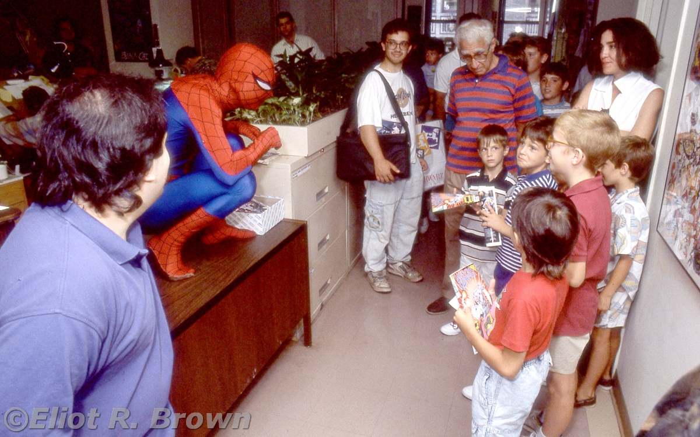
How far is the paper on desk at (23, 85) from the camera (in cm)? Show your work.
Edge pixels: (5, 88), (52, 84)
Actual span ≈ 27.5 cm
Span in pixels = √((52 − 5)² + (88 − 84)²) = 47 px
Focal length ≈ 480 px
Distance = focal length × actual span ÷ span in pixels = 480 × 27.5 ÷ 47 = 280.9 cm
